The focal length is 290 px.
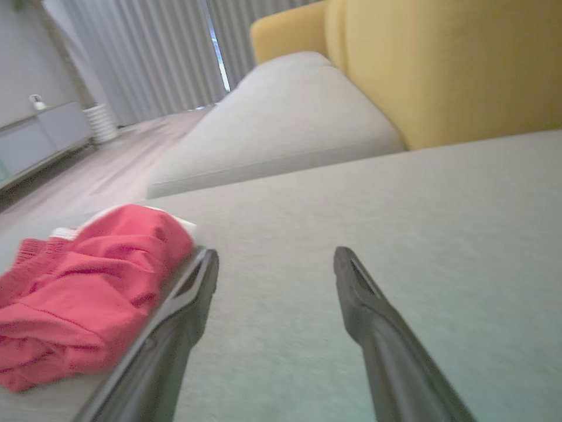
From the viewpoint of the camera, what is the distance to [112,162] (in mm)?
2303

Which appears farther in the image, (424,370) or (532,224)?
(532,224)

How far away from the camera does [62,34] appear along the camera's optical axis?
298.8cm

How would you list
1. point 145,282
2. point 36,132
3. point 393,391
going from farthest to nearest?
1. point 36,132
2. point 145,282
3. point 393,391

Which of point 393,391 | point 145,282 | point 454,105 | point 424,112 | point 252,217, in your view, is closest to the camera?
point 393,391

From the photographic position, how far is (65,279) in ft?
0.590

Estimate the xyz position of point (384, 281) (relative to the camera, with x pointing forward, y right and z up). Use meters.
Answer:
(0.184, 0.066, -0.045)

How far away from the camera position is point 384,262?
197 mm

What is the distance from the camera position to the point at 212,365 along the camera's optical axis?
16.0 cm

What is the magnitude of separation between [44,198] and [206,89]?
228.7 centimetres

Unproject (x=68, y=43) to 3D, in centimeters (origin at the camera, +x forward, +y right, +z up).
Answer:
(304.5, -224.8, 177.1)

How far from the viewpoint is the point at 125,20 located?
10.764 feet

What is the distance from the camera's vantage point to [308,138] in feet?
1.896

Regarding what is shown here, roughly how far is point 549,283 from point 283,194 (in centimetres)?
23.0

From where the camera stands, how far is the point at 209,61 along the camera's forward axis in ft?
11.301

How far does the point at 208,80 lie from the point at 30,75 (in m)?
1.746

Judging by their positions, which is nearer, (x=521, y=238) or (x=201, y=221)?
(x=521, y=238)

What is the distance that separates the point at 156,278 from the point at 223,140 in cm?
51.3

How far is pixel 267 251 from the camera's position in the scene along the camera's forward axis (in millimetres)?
236

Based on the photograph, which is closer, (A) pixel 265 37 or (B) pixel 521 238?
(B) pixel 521 238

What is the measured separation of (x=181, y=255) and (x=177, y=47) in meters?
3.848

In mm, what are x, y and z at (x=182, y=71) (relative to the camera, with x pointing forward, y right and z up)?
(3512, -1170, 1654)
